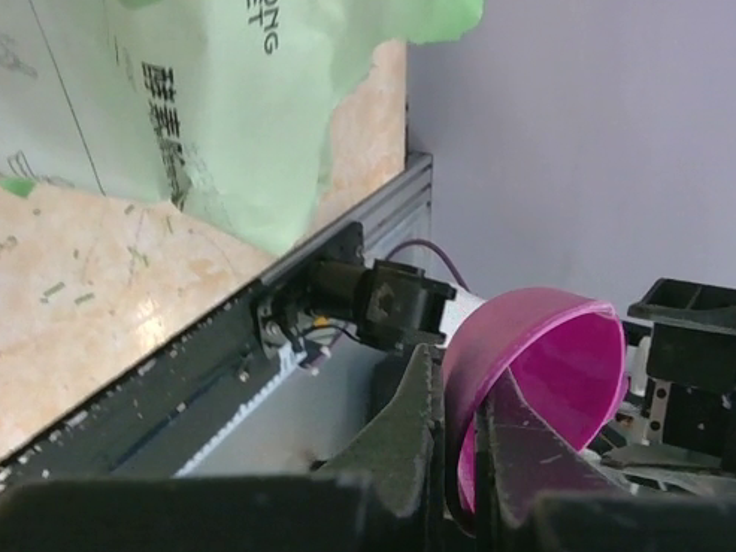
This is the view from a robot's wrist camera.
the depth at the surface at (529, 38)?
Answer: Roughly 78.3 cm.
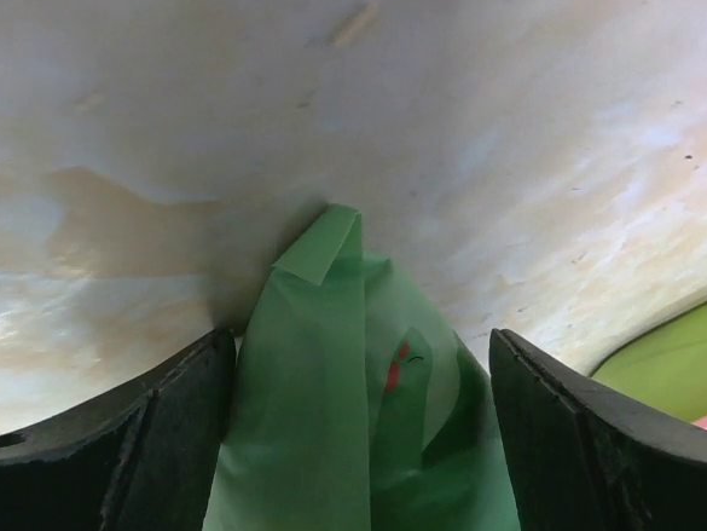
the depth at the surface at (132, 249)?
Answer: Roughly 10.6 cm.
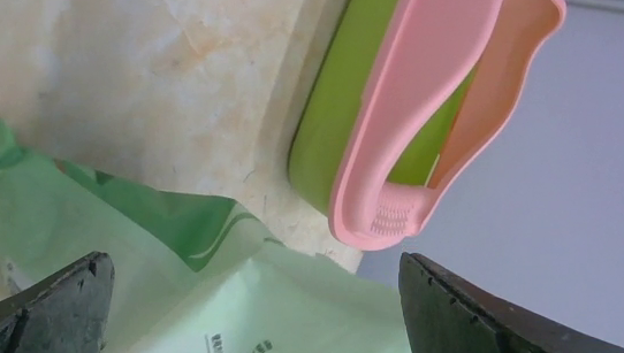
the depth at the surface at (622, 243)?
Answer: Roughly 76.6 cm.
